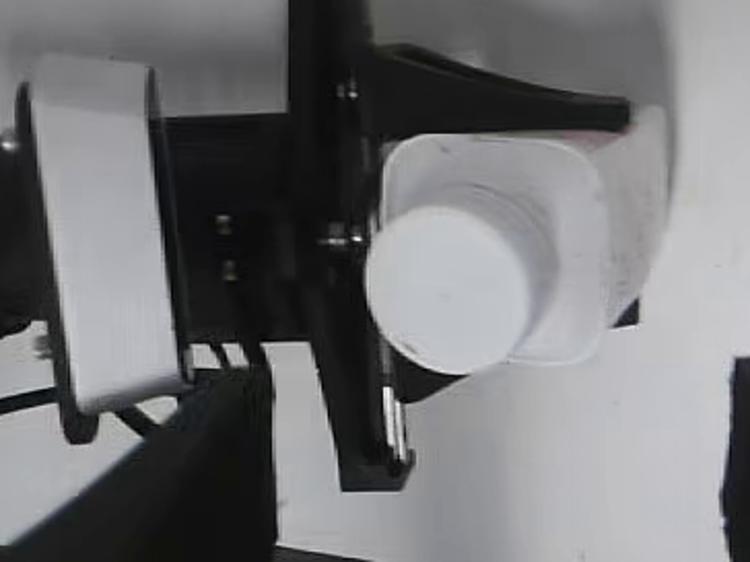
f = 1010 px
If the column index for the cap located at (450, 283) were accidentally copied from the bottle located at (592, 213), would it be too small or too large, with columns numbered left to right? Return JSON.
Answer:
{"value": "too large"}
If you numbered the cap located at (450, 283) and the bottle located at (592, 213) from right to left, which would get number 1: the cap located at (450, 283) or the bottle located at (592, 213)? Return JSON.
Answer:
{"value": "the bottle"}
